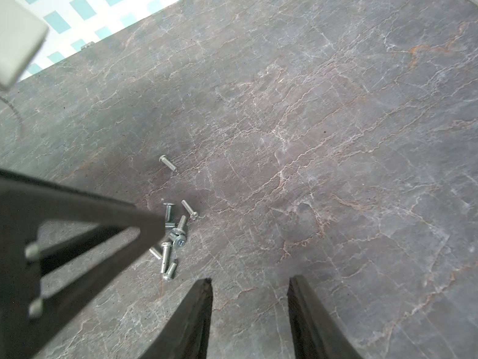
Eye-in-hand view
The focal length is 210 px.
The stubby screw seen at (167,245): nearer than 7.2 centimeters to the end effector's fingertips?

No

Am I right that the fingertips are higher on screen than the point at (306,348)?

Yes

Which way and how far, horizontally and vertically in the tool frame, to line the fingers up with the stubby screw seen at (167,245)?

7.4 centimeters to the left; 4.2 centimeters down

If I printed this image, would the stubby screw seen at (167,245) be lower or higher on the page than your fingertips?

Higher

